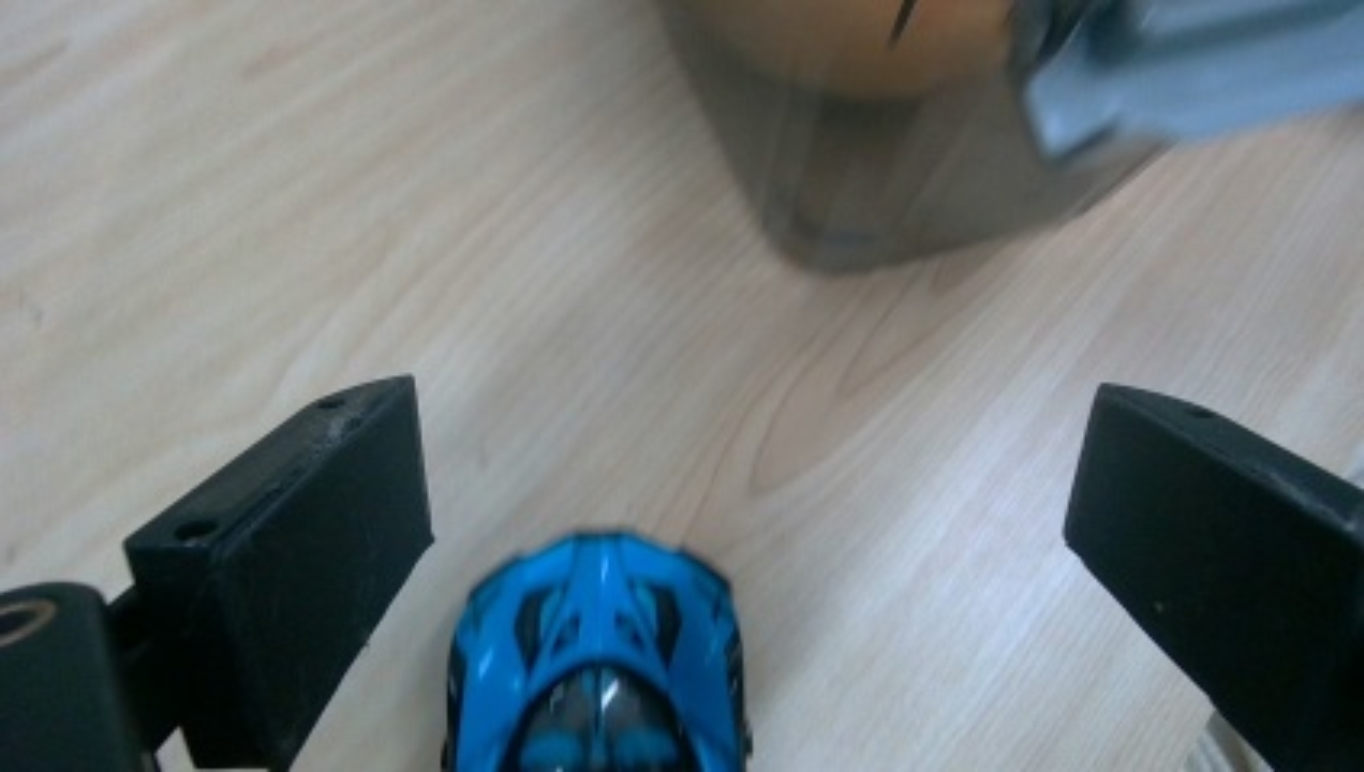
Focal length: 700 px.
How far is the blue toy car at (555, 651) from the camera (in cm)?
15.7
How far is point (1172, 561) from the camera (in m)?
0.077
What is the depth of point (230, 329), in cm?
20.7
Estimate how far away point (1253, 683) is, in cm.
6.8
